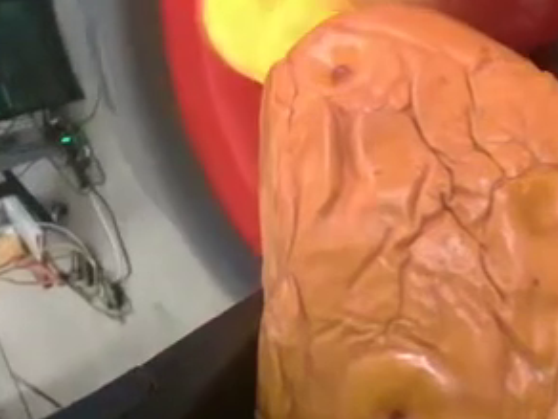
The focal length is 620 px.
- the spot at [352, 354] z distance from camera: 2.8 in
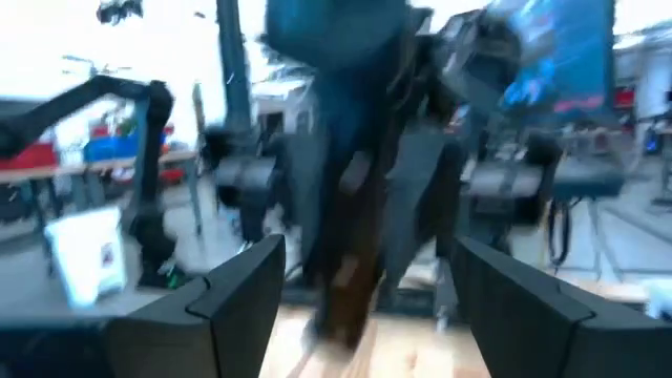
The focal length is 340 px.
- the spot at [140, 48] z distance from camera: 145.5 in
